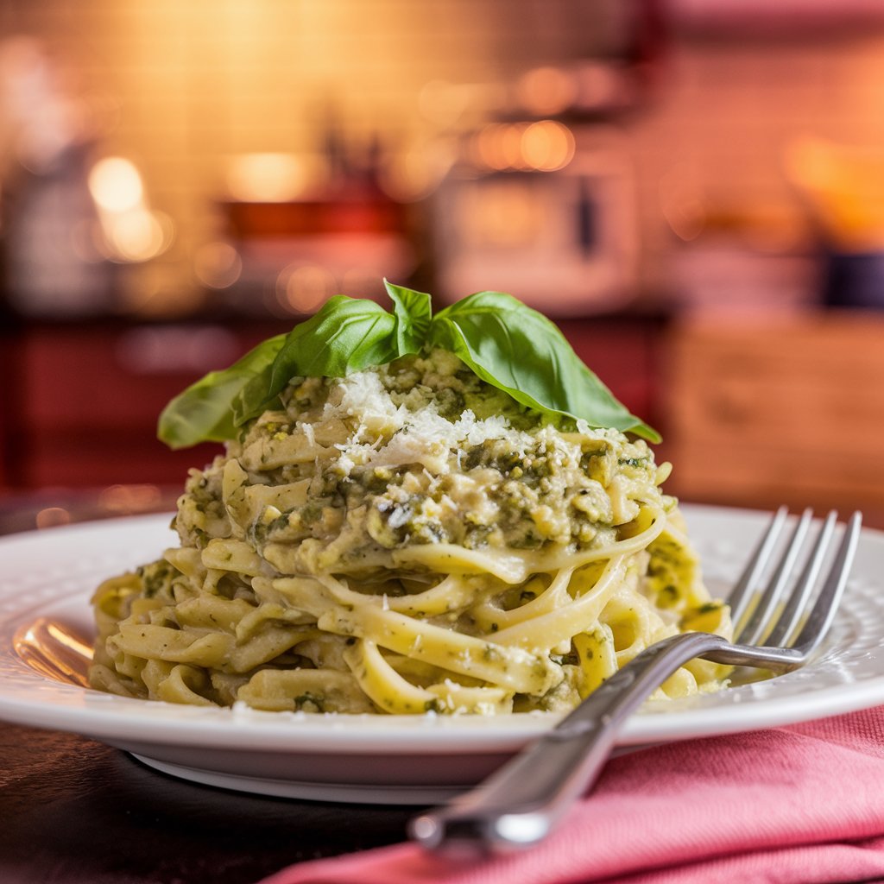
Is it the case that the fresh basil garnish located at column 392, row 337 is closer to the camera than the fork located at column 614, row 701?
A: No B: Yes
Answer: A
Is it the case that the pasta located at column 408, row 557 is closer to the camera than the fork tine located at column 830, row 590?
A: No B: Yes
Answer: B
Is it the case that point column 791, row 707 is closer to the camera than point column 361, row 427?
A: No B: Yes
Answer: B
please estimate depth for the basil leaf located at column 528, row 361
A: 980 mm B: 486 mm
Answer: B
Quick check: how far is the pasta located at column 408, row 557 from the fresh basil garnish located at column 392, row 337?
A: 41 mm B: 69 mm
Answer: B
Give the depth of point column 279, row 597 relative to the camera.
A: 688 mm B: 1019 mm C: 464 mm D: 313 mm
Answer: C
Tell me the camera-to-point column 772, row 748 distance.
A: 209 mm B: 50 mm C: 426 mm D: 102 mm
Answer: C
